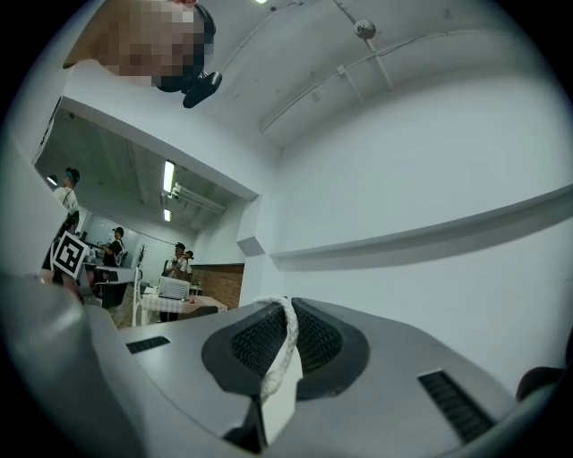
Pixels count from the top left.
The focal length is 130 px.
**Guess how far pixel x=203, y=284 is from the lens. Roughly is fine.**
It's about 324 cm away.

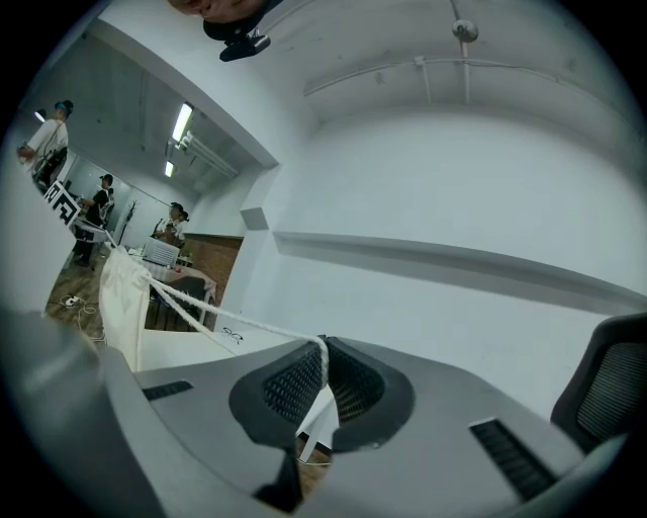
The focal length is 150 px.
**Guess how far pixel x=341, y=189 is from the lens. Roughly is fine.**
It's about 108 cm away.

